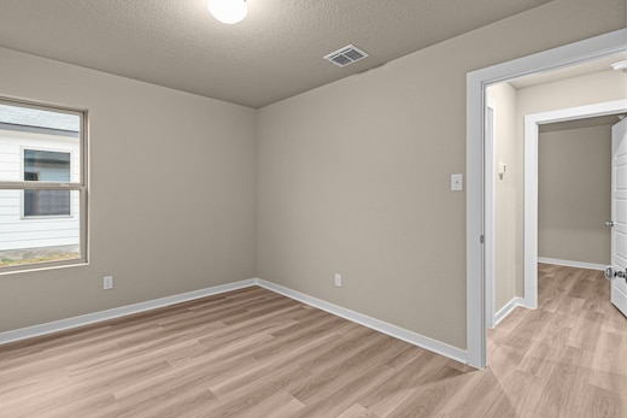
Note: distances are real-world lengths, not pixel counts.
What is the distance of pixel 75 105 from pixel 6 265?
1625 millimetres

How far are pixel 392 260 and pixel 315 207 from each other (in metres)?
1.17

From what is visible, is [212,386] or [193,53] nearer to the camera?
[212,386]

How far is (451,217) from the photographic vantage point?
8.91 feet

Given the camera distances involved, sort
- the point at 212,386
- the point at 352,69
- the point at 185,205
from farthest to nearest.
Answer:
1. the point at 185,205
2. the point at 352,69
3. the point at 212,386

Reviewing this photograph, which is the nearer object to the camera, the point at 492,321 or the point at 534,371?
the point at 534,371

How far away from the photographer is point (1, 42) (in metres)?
2.47

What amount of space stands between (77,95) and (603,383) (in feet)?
16.1

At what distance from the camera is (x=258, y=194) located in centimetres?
468

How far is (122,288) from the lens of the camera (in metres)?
3.37

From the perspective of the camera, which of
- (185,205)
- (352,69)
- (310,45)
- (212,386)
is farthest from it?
(185,205)

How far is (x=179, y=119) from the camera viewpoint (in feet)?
12.4

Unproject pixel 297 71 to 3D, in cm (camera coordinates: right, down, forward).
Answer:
(-18, -143, 328)

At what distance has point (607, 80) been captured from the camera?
348 centimetres

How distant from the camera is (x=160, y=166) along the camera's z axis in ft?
12.0

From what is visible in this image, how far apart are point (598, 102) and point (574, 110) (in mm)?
191

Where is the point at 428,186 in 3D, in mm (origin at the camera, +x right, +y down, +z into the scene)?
(979, -203, 2846)

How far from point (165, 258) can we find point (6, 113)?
206 cm

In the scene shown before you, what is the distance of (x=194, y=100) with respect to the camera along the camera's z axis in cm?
392

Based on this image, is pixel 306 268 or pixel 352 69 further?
pixel 306 268

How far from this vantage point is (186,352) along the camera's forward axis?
8.67 ft

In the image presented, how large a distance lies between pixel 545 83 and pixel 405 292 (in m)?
2.93

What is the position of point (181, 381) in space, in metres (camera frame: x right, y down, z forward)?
(-0.94, 1.21, 2.24)
